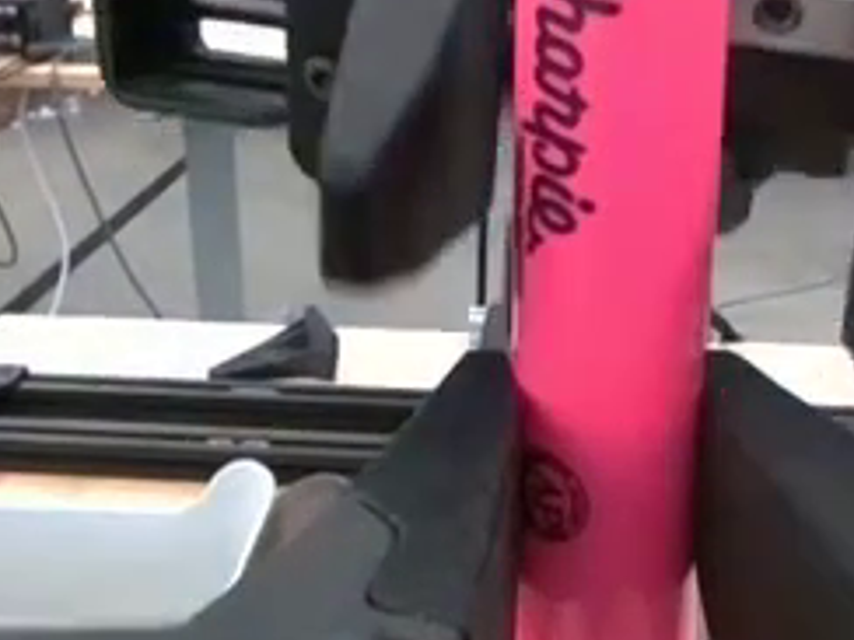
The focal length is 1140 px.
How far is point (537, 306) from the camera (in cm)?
9.4
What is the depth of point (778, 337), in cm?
266.2
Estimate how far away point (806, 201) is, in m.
3.539
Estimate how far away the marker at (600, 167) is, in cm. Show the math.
Physical size ~ 1.6 cm
Edges: (516, 166), (719, 170)
Size in pixels = sqrt((719 - 516)**2 + (170 - 166)**2) = 203 px
Depth = focal length * physical size / size in pixels = 1140 * 1.6 / 203 = 9.0 cm
